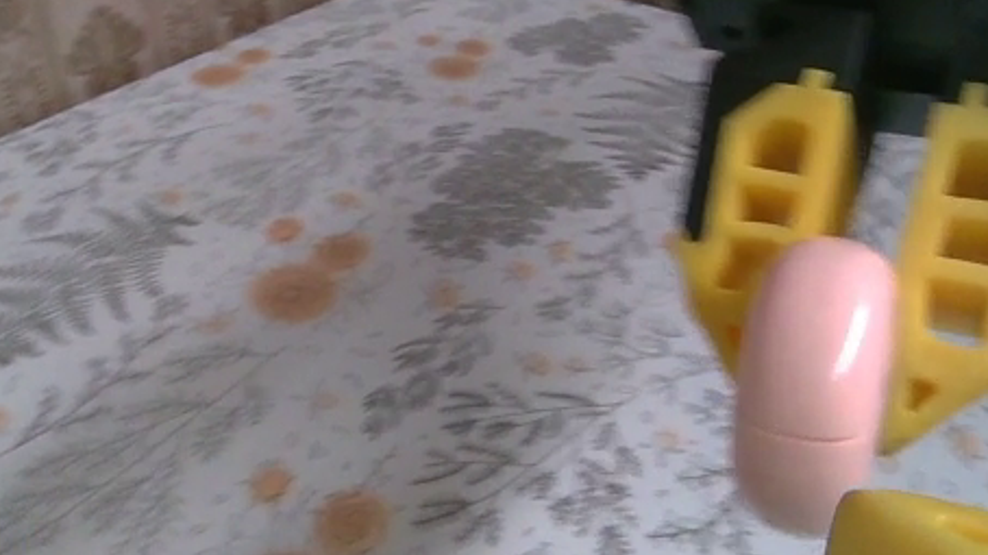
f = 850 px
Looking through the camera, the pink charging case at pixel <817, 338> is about 0.125 meters away.
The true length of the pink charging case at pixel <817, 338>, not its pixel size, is 0.047 meters.
